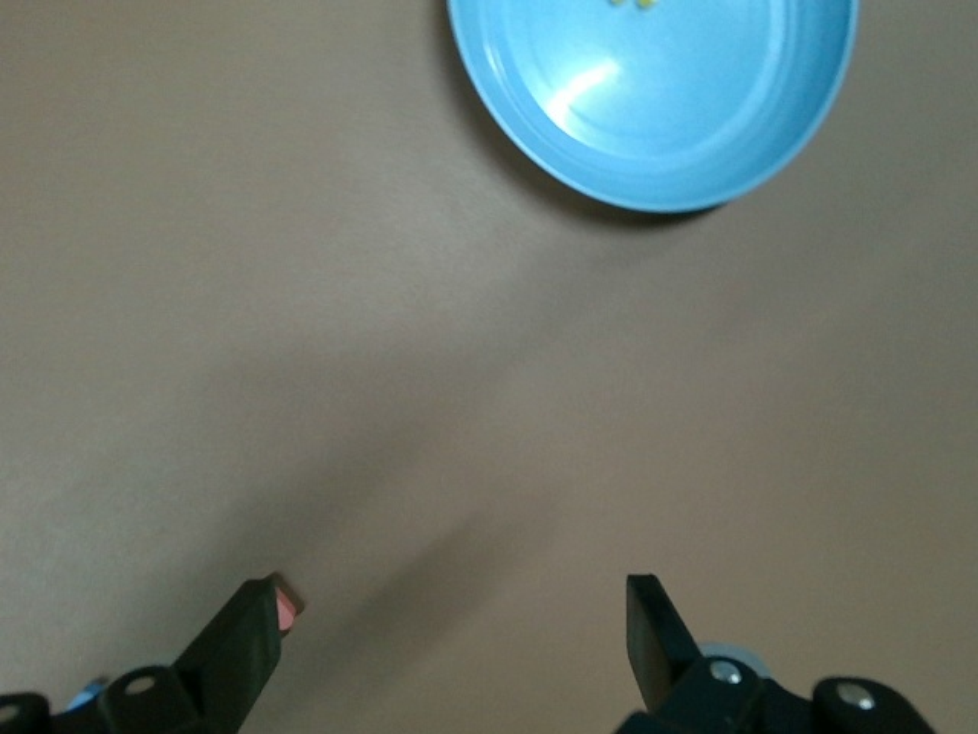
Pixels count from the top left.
<question>Give the lateral move that would center the gripper on the blue plate at [667, 106]. Report lengths in centimeters.</question>
<answer>right: 9.9 centimetres</answer>
<question>Is the blue plate at [667, 106] higher or lower than the gripper's aim point in the wrist camera, and by what distance? Report lengths in centimeters.</question>
<answer>up: 17.5 centimetres</answer>
<question>How far forward, along the gripper's axis, is the blue plate at [667, 106] from the tips of the jaws? Report lengths in centimeters.</question>
<answer>approximately 15.0 centimetres</answer>
